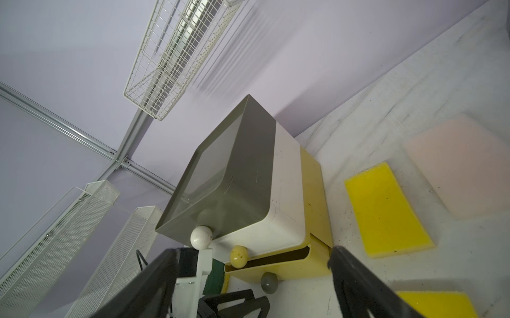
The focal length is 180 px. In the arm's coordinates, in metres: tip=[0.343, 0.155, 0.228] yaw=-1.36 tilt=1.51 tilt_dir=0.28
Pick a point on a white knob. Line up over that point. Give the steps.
White knob: pixel (200, 234)
Spot straight below the gripper: below the picture
Gap right in the picture ~ -0.124 m
Gap up in the picture ~ 0.090 m
Picture right, in the arm's axes = (cos(yaw), sin(yaw)) = (cos(-1.36), sin(-1.36)) = (0.209, -0.978)
Picture up, in the arm's axes = (-sin(yaw), cos(yaw)) = (0.978, 0.209)
Move = gap right * picture right + gap up * picture up = -0.124 * (0.209, -0.978) + 0.090 * (0.978, 0.209) = (0.062, 0.140) m
Target = tip + move = (0.343, 0.155) + (0.062, 0.140) = (0.405, 0.295) m
Distance to move = sqrt(0.062**2 + 0.140**2) = 0.153 m
Lined up to begin with (within 0.02 m)? 0.153 >= 0.02, so no
